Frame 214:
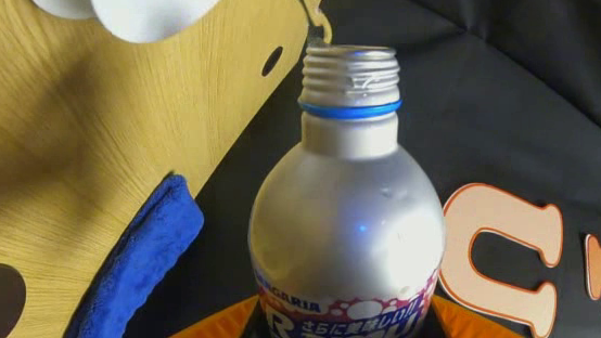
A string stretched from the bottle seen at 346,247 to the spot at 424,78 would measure sixty-five centimetres.
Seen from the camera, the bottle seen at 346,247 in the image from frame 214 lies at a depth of eight centimetres.
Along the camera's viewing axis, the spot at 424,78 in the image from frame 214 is sixty-four centimetres out.
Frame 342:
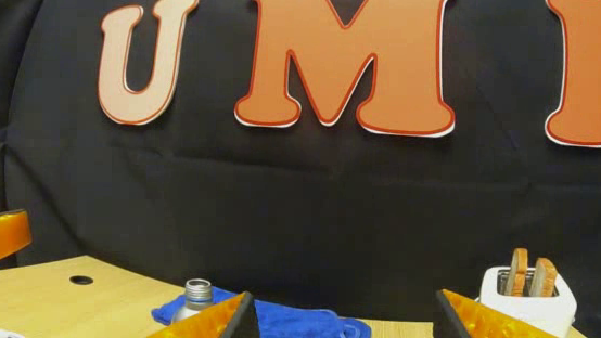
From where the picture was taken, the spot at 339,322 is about fifty-two centimetres away.
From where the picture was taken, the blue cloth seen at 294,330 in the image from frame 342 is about forty-six centimetres away.
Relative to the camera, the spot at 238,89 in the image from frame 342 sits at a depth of fifty-nine centimetres.
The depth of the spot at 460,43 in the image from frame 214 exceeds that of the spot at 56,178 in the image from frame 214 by forty-four centimetres.
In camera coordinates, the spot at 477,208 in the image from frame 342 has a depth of forty-nine centimetres.
